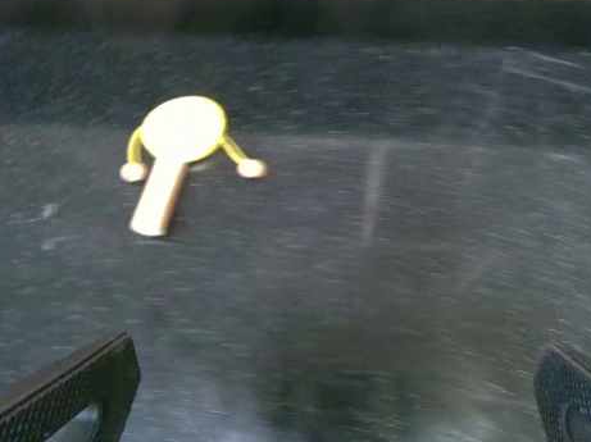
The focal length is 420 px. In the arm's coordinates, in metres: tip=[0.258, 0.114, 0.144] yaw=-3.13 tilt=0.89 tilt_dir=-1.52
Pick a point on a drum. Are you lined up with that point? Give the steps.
Drum: pixel (178, 142)
Going straight down, the gripper lands at: (348, 370)
Gap right in the image ≈ -0.110 m
Gap up in the image ≈ 0.133 m
Image right, in the arm's axes = (cos(yaw), sin(yaw)) = (cos(-3.13), sin(-3.13)) = (-1.000, -0.012)
Image up, in the arm's axes = (-sin(yaw), cos(yaw)) = (0.012, -1.000)
Move = gap right × image right + gap up × image up = -0.110 × (-1.000, -0.012) + 0.133 × (0.012, -1.000) = (0.112, -0.132) m
Goal = tip + move = (0.258, 0.114) + (0.112, -0.132) = (0.370, -0.018) m
Length of the move = √(0.112² + (-0.132)²) = 0.173 m
Lined up (within 0.02 m)? 0.173 ≥ 0.02, so no
